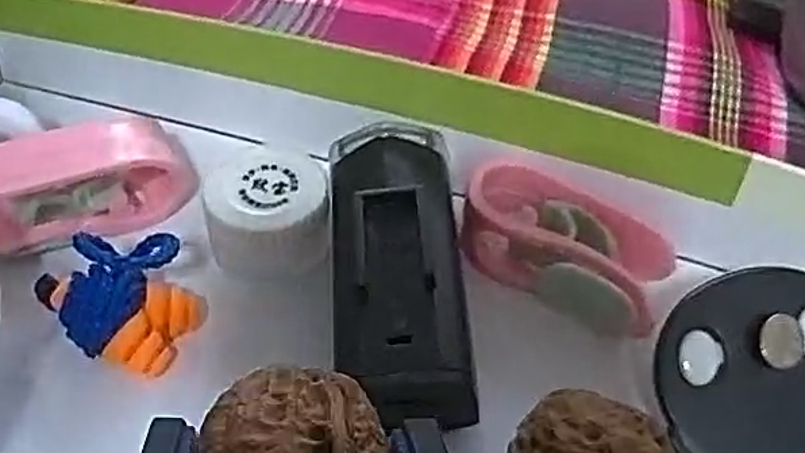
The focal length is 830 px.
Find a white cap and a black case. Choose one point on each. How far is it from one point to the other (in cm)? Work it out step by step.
White cap: pixel (272, 215), depth: about 16.8 cm
Black case: pixel (400, 276), depth: about 15.4 cm
Gap across the image: about 2.7 cm
Depth gap = 16.8 - 15.4 = 1.4 cm
Total distance = sqrt(gap across the image^2 + depth gap^2) = sqrt(2.7^2 + 1.4^2) = 3.0 cm
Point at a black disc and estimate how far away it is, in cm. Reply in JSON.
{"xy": [758, 357], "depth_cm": 13.7}
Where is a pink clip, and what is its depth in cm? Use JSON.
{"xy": [76, 175], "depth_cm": 17.3}
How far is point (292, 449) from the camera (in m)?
0.105
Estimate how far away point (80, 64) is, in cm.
21.4
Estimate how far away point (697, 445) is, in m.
0.137
